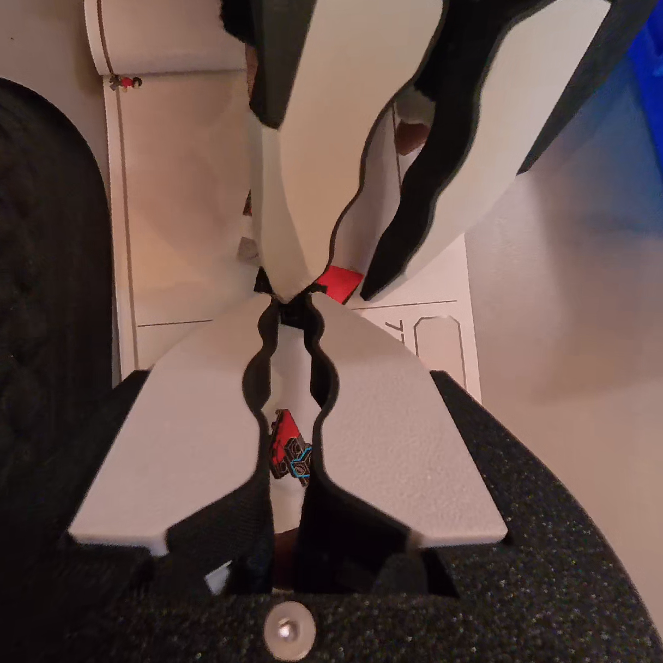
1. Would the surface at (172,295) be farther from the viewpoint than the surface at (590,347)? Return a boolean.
false
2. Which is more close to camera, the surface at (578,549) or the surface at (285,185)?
the surface at (578,549)
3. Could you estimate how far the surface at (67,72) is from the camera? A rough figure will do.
about 0.15 m
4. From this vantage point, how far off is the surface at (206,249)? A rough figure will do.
about 0.15 m
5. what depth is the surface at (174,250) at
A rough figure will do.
about 0.15 m
